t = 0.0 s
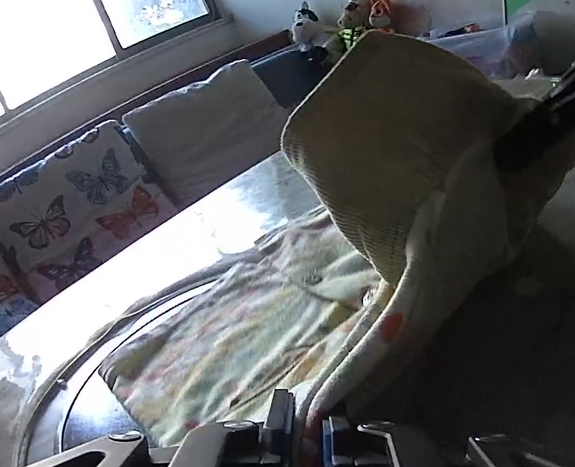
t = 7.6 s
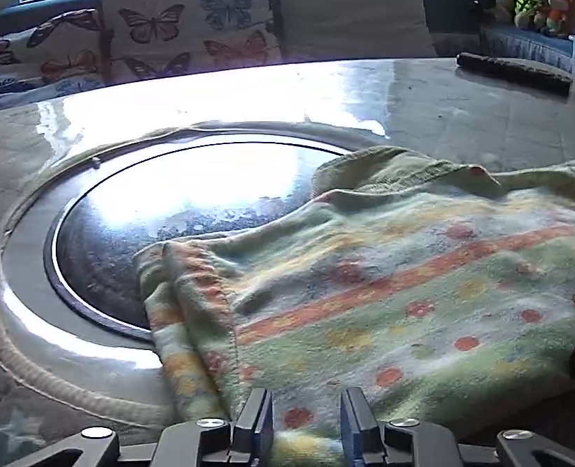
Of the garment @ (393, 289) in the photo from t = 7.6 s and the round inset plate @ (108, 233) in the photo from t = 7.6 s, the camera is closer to the garment.
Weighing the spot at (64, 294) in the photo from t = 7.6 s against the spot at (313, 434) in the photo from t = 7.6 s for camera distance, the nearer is the spot at (313, 434) in the photo from t = 7.6 s.
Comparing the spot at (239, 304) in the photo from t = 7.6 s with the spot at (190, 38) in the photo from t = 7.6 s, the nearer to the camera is the spot at (239, 304) in the photo from t = 7.6 s.
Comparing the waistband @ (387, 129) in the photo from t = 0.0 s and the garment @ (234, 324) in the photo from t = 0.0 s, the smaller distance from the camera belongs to the waistband.
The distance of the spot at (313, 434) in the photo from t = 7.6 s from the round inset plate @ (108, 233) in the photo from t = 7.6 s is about 0.2 m.
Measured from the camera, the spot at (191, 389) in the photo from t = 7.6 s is 0.2 m away.
